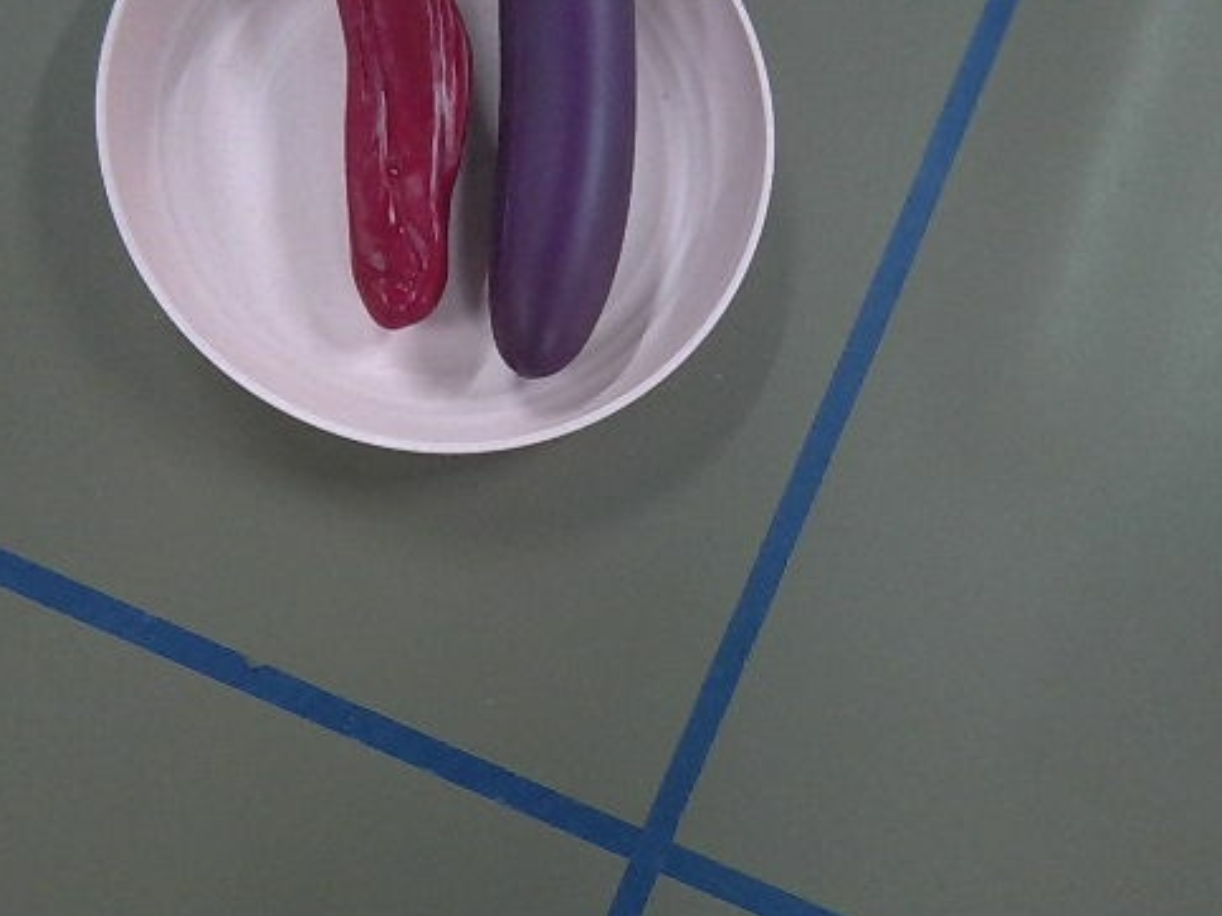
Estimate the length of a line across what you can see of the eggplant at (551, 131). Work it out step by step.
Actual size ≈ 3.8 cm
Opposite edges: (500, 131), (634, 133)
Size in the image = √((634 − 500)² + (133 − 131)²) = 134 px
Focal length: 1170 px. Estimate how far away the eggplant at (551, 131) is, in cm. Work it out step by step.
Depth = focal length × actual size / size in the image = 1170 × 3.8 / 134 = 33.2 cm
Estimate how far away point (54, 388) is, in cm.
35.2
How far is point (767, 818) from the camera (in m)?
0.367
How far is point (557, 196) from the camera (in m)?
0.326
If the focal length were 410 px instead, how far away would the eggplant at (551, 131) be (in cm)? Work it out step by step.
Depth = focal length × actual size / size in the image = 410 × 3.8 / 134 = 11.6 cm
